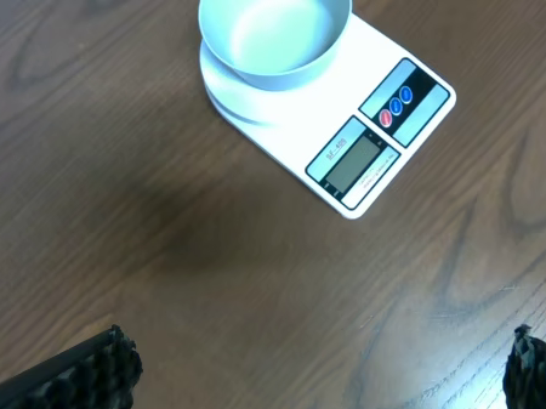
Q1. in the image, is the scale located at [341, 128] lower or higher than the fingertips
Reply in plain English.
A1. In the image, the scale located at [341, 128] appears higher than the fingertips.

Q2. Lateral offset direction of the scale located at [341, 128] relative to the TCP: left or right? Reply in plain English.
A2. Aligning the TCP with the scale located at [341, 128] requires a shift to the right.

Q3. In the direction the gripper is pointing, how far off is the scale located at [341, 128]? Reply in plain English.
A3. Ignoring sideways offset, the scale located at [341, 128] is ahead of the fingertips along the tool axis by 27.3 centimetres.

